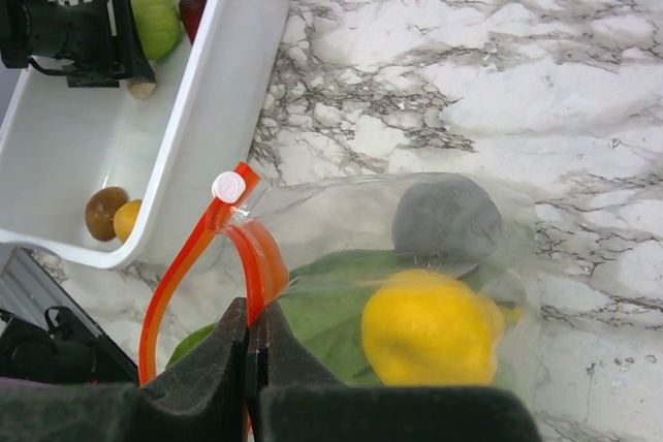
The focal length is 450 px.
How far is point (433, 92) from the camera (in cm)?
43.9
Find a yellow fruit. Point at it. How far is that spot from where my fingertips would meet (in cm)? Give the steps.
Where the fingertips would meet: at (255, 306), depth ≈ 14.9 cm
Yellow fruit: at (432, 324), depth ≈ 24.1 cm
Ahead = object depth − fingertip depth = 24.1 − 14.9 = 9.2 cm
Right of the fingertips ≈ 9.1 cm
Down from the fingertips ≈ 2.1 cm
Total distance = √(ahead² + right² + down²) = √(9.2² + 9.1² + 2.1²) = 13.1 cm
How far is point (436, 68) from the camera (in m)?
0.443
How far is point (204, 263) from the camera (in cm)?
52.1
